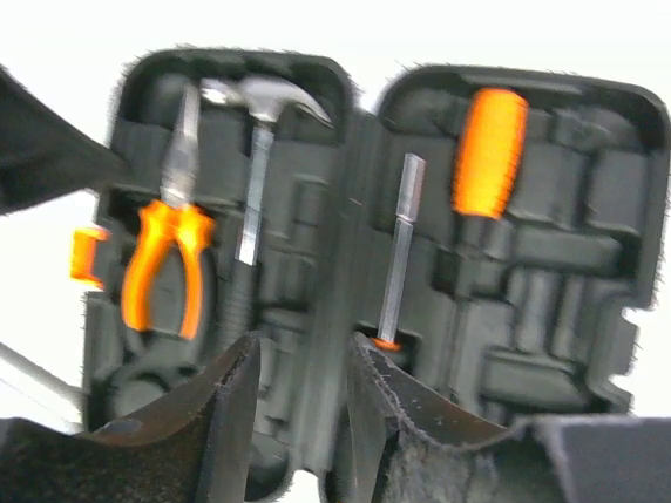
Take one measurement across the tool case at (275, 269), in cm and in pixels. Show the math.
Actual span ≈ 25.1 cm
Edge pixels: (249, 501), (301, 55)
Apparent span = √((301 - 249)² + (501 - 55)²) = 449 px
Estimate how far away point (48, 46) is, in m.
0.311
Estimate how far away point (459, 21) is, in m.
0.258
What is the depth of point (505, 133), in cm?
22.5
